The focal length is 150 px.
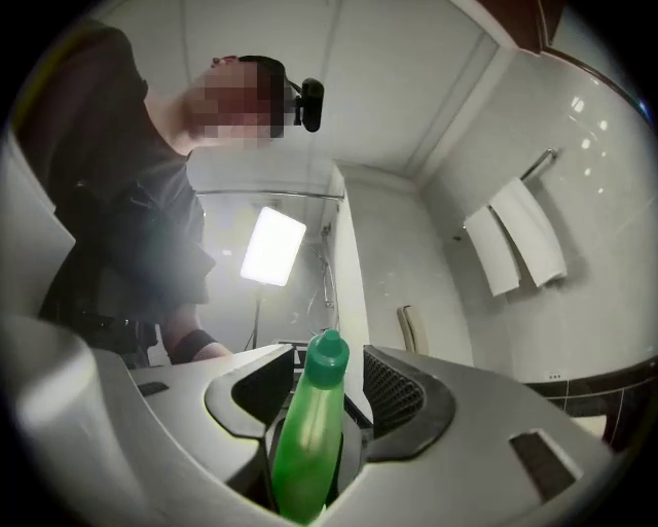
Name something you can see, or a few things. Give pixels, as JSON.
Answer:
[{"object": "bottle", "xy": [307, 433]}]

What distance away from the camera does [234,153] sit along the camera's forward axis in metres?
0.664

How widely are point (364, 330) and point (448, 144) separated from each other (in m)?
1.114

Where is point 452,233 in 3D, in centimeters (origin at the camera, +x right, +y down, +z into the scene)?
(68.1, -18.0, 73.5)

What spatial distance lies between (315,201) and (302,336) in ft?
3.174

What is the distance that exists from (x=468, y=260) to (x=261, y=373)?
36.75 inches

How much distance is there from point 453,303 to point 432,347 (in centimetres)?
27.4

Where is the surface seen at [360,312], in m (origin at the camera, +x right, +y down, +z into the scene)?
(0.115, 0.191, 0.604)

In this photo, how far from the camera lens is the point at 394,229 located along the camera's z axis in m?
0.764

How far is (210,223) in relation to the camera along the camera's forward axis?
115.7cm

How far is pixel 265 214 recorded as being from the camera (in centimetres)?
76.4

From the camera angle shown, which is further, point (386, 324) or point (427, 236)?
point (427, 236)

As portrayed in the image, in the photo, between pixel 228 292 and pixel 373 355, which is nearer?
pixel 373 355

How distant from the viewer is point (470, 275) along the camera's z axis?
626 millimetres

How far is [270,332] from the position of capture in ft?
3.249

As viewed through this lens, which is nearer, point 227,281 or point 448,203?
point 448,203

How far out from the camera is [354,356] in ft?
2.098

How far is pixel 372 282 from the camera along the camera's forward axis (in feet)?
2.000
